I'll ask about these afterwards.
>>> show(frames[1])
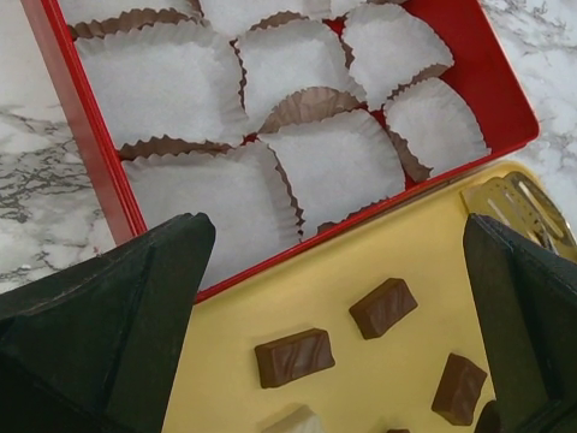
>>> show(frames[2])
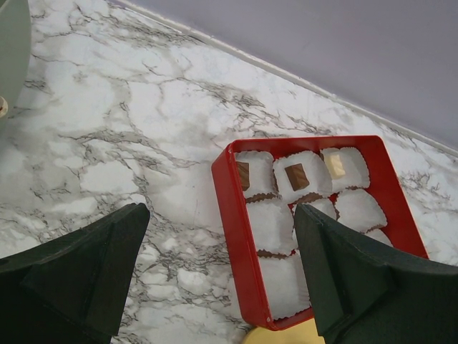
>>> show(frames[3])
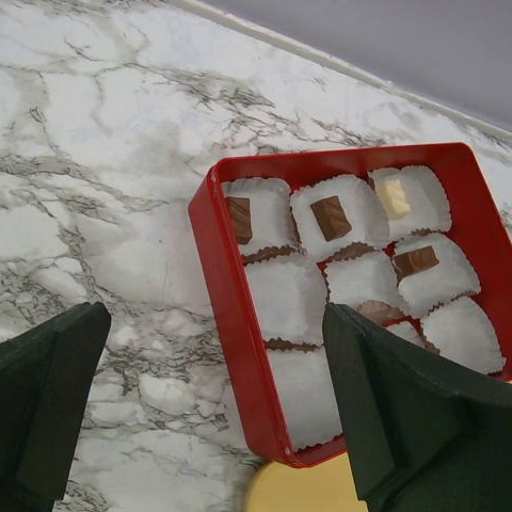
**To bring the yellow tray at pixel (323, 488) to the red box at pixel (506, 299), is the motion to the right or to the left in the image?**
Right.

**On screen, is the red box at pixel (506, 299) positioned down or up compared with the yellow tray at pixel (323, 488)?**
Up.

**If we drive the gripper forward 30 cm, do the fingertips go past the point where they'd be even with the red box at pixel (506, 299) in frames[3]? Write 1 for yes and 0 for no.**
1

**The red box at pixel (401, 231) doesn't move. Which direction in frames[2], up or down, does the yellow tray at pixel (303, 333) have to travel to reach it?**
Up.

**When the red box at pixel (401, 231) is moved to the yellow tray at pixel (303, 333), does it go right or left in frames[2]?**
Left.

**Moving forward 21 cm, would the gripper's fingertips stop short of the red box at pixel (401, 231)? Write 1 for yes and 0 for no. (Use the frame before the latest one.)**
0

